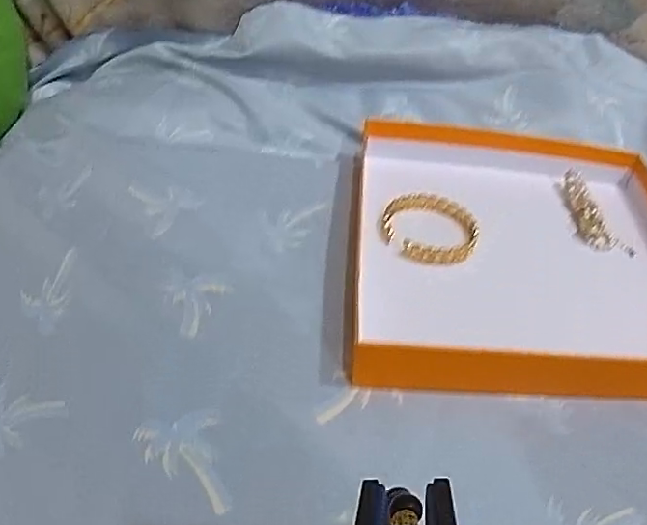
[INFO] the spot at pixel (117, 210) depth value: 35.8 centimetres.
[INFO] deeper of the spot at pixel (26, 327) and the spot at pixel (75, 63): The spot at pixel (75, 63).
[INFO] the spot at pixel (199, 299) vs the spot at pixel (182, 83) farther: The spot at pixel (182, 83).
